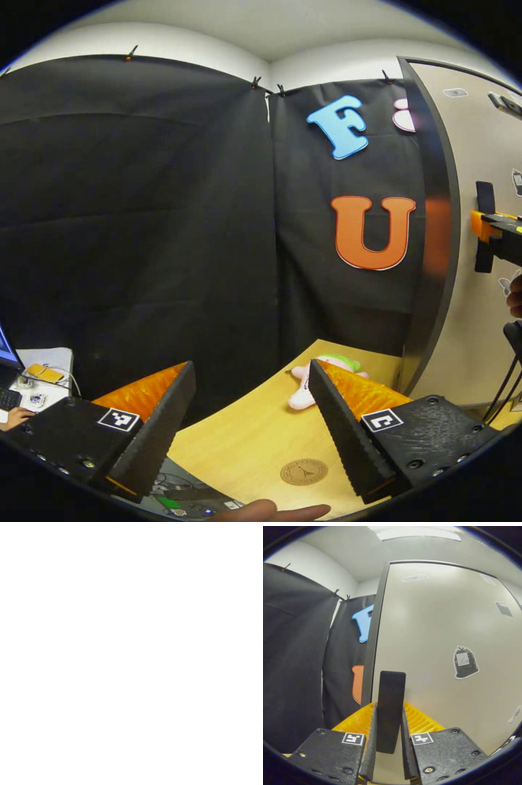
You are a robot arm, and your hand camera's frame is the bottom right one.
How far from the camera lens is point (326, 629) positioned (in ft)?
2.18

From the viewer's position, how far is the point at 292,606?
1.362 feet

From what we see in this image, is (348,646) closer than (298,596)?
No

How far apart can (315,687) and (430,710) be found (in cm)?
63.3

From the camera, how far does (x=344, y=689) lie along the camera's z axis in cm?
62.1

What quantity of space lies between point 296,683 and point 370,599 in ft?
2.55

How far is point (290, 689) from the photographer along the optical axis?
0.41m

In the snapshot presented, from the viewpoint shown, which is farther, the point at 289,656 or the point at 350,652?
the point at 350,652

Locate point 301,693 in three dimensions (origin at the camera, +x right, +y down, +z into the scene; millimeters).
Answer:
(-484, 216, 456)

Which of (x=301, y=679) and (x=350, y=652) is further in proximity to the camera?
(x=350, y=652)

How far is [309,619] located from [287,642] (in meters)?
0.21

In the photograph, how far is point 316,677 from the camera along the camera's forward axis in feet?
1.81

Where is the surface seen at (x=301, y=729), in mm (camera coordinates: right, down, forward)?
(-504, 455, 373)

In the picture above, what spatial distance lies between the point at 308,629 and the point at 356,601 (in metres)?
0.44

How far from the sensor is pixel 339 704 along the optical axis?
581 millimetres

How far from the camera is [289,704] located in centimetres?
37.9

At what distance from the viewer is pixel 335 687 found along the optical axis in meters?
0.61

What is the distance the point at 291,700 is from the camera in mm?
399

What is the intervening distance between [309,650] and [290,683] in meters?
0.24

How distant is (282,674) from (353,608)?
2.260 ft

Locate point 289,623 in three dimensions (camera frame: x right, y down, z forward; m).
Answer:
(-0.532, -0.218, 0.426)
